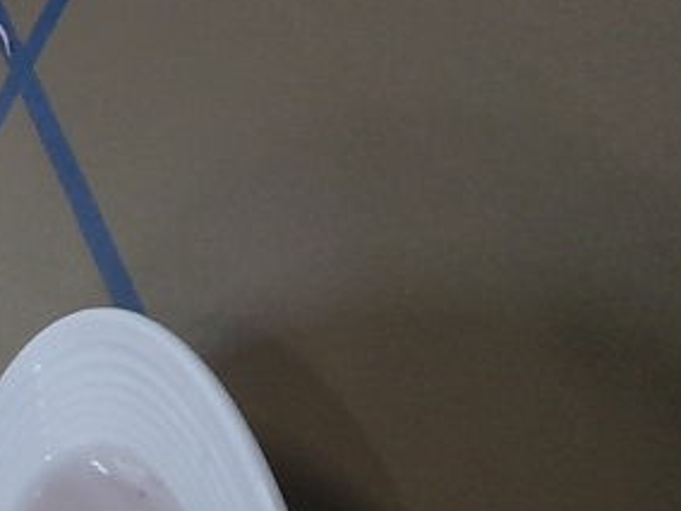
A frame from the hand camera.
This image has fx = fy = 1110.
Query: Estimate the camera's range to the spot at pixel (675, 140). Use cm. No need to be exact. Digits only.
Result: 19
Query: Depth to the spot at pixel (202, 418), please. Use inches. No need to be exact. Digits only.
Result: 8
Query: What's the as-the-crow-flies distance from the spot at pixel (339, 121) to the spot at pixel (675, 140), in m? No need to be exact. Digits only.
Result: 0.08
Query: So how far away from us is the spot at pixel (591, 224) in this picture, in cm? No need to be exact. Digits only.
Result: 20
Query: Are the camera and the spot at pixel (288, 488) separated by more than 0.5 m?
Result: nope
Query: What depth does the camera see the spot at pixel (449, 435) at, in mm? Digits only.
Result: 215
